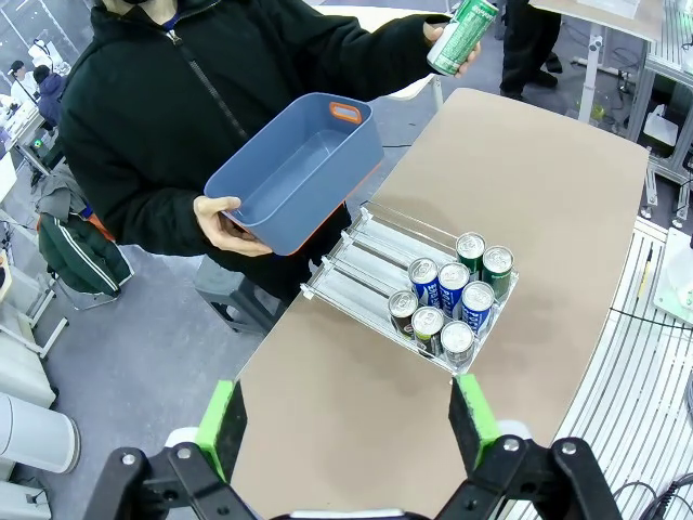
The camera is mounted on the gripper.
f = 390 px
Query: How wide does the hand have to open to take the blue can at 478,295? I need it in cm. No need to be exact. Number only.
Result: 5
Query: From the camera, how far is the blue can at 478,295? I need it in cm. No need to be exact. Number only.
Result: 59
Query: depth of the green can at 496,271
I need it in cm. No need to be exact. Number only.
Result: 60
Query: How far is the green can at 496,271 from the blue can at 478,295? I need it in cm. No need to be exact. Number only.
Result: 5
